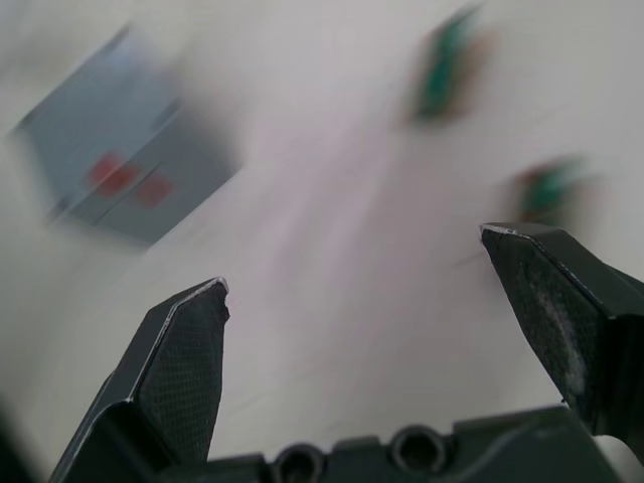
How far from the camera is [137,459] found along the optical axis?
0.06 meters

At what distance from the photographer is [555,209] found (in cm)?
16.4

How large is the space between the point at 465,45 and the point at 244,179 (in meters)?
0.13

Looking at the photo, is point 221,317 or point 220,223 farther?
point 220,223

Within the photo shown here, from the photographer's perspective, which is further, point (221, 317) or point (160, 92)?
point (160, 92)

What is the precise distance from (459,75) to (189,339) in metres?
0.18

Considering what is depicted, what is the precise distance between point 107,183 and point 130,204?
0.054ft

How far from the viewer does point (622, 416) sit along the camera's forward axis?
0.203 ft

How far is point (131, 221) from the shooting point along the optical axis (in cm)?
18.3

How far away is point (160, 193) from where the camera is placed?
18.3cm

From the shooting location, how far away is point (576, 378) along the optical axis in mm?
68

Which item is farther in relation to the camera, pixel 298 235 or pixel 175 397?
pixel 298 235

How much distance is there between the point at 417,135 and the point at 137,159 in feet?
0.41

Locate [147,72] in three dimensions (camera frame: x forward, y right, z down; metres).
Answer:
(0.173, -0.077, -0.073)

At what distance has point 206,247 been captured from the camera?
0.647ft

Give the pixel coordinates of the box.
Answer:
(126, 150)

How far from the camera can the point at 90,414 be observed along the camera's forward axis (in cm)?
6.0

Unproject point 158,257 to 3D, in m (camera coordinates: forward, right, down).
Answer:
(0.200, -0.082, 0.009)
